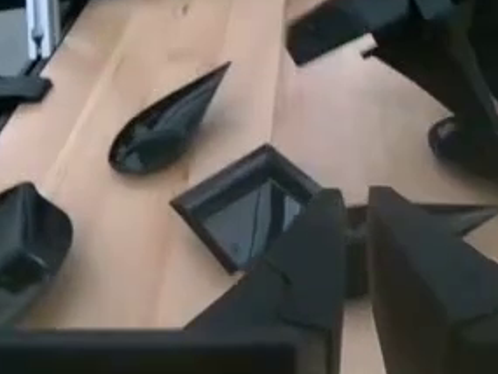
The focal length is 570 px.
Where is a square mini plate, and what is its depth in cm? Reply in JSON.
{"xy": [243, 205], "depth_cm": 28.6}
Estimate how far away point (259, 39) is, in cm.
43.6
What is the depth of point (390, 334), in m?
0.089
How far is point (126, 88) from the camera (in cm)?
41.1
